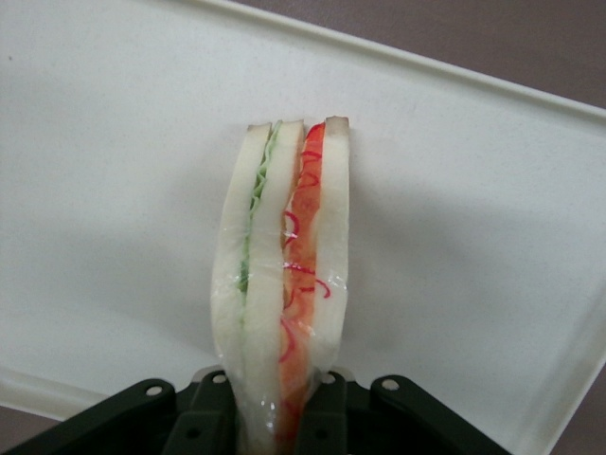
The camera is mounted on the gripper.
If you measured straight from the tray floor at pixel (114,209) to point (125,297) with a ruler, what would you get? I get 5.5 cm.
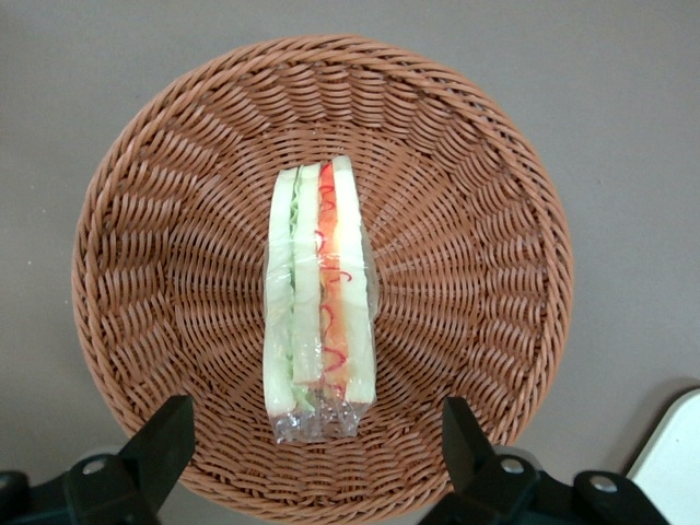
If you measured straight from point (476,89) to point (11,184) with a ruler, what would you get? I get 30.9 cm.
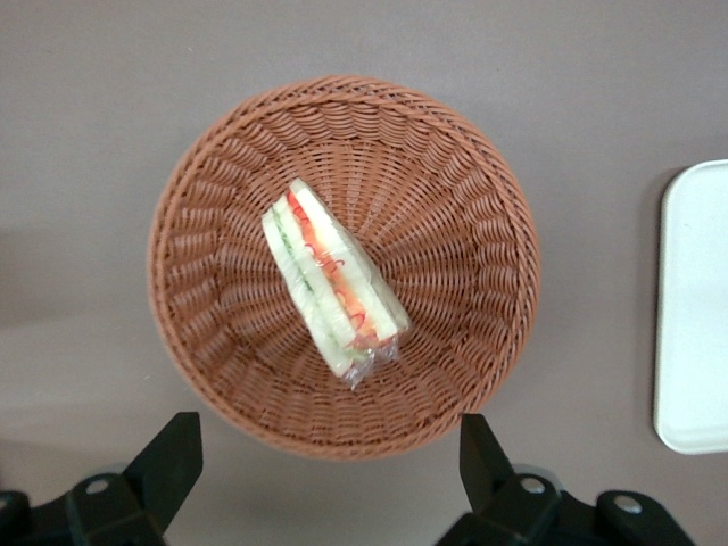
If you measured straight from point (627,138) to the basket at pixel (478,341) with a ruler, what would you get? I get 20.6 cm.
